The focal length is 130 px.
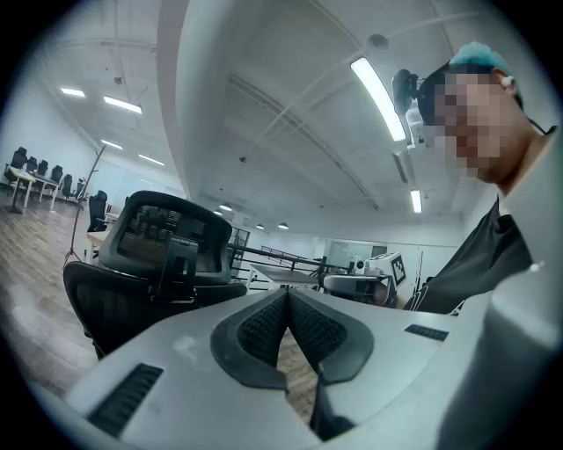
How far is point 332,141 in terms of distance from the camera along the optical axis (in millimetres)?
2364

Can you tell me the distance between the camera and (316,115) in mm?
1928

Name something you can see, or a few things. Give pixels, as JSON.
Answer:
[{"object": "chair", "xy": [155, 263]}]

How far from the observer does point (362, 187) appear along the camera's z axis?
3479mm

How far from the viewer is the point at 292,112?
6.393ft
